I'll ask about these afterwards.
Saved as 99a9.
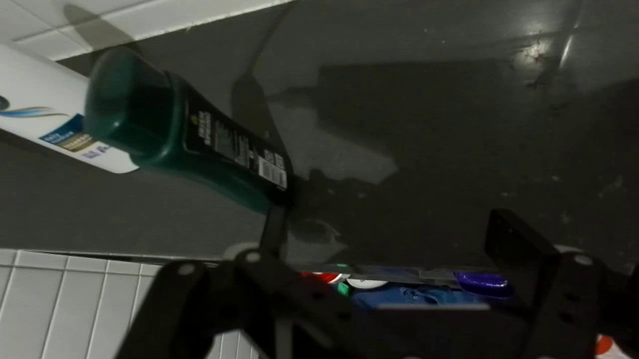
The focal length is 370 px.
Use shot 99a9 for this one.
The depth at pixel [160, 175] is 31.0 cm.
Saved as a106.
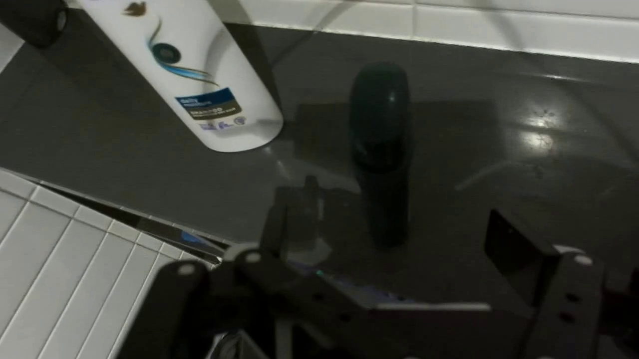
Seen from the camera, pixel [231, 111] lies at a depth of 26.7 cm.
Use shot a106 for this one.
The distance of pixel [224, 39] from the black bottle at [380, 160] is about 14.6 cm.
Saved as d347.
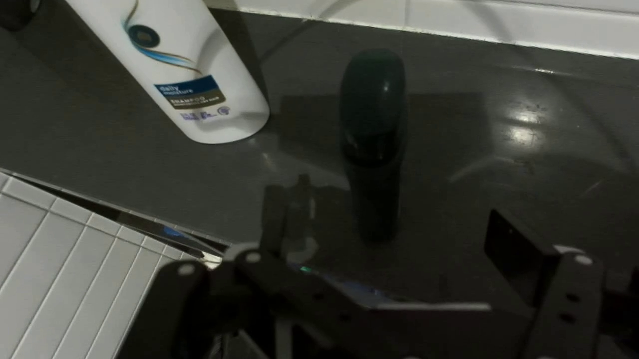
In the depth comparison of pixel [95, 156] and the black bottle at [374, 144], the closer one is the black bottle at [374, 144].
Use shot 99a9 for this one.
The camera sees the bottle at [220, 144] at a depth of 17.5 cm.
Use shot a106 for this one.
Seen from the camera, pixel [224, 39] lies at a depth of 23.0 cm.
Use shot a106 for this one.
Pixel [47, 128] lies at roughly 37.9 cm from the camera.
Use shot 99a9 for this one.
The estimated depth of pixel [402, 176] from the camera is 23.2 cm.
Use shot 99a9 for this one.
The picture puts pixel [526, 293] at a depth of 13.1 cm.
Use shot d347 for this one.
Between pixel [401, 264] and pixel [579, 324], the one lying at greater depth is pixel [401, 264].
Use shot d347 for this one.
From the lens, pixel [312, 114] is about 30.2 cm away.
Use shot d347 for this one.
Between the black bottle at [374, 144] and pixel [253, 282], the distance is 6.2 cm.
